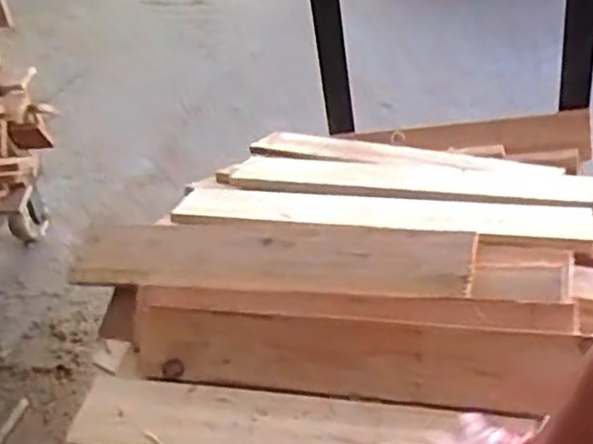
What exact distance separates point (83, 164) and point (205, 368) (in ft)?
4.025

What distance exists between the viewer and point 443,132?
1114 millimetres

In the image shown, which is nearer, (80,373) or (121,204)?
(80,373)

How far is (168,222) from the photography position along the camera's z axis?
94.1 cm

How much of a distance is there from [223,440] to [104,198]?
4.021 ft

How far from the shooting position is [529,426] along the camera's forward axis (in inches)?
26.62

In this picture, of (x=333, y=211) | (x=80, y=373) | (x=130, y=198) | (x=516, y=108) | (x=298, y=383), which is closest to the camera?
(x=298, y=383)

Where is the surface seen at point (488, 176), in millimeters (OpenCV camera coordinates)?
(268, -63, 966)

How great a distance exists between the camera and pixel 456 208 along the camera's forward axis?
85.6cm

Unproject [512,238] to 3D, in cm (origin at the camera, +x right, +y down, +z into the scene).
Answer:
(24.5, 1.8, 78.6)

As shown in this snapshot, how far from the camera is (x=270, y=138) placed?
117.8cm

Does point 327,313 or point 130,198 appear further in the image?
point 130,198

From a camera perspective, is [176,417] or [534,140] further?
[534,140]

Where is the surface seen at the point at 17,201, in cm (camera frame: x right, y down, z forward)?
(-52.9, -4.0, 145.5)

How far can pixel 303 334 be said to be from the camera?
30.85 inches

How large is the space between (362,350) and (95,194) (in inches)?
50.00

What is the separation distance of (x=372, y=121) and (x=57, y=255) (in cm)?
90.5

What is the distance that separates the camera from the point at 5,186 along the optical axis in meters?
1.397

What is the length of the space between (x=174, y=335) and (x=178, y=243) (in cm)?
12.7

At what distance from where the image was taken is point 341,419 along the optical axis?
73.5 cm

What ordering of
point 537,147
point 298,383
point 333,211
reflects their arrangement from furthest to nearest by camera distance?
1. point 537,147
2. point 333,211
3. point 298,383

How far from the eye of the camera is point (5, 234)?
1708 millimetres

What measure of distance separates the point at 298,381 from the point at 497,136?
531 mm
